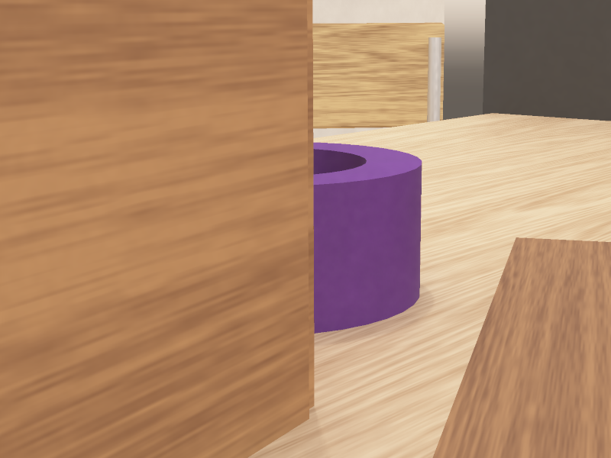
Which is the far one, pixel (335, 295) or pixel (85, 137)?
=> Pixel (335, 295)
Distance, pixel (22, 423) to pixel (244, 229)?
=> About 7.2 cm
Can you see whether pixel (331, 40) or pixel (287, 417) is farther from the camera?
=> Pixel (331, 40)
Estimate depth: pixel (1, 264).
=> About 17.7 cm
Depth-wise, which is further back, pixel (244, 229) or pixel (22, 423)?
=> Pixel (244, 229)
